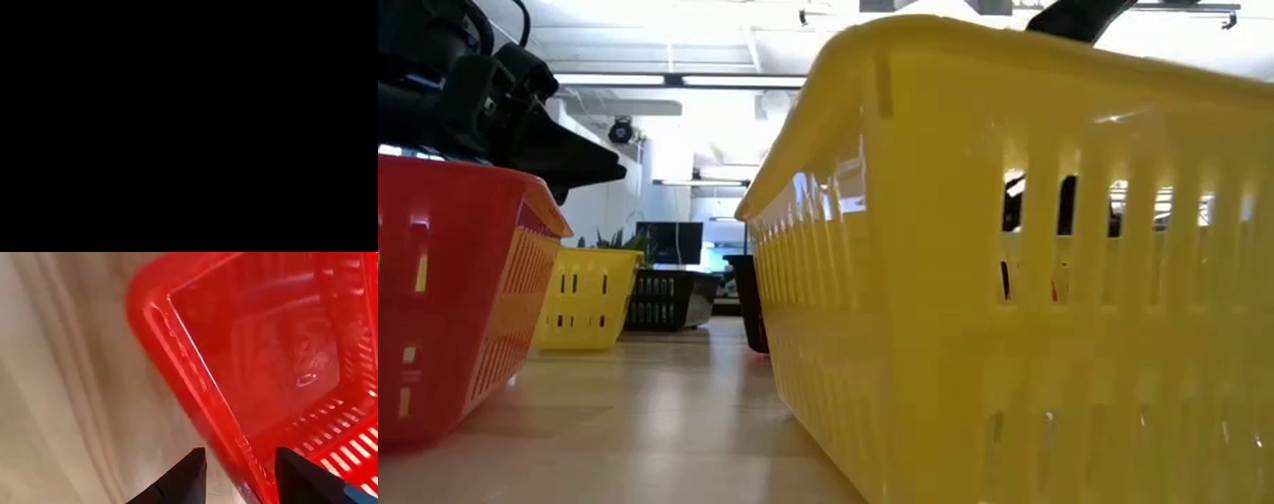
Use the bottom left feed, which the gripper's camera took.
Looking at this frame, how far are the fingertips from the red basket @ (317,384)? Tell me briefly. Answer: The gap between the jaw tips and the red basket @ (317,384) is about 7.1 cm.
